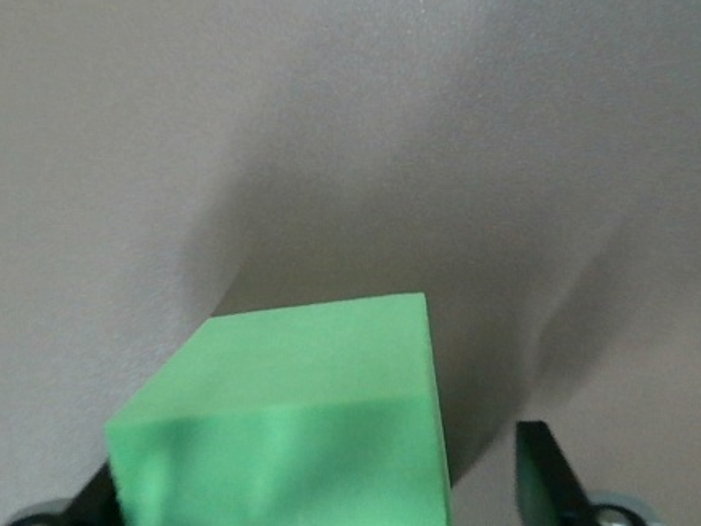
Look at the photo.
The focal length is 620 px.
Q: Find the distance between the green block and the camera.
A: Approx. 10.6 cm.
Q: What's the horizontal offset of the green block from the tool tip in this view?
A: 0.8 cm to the left.
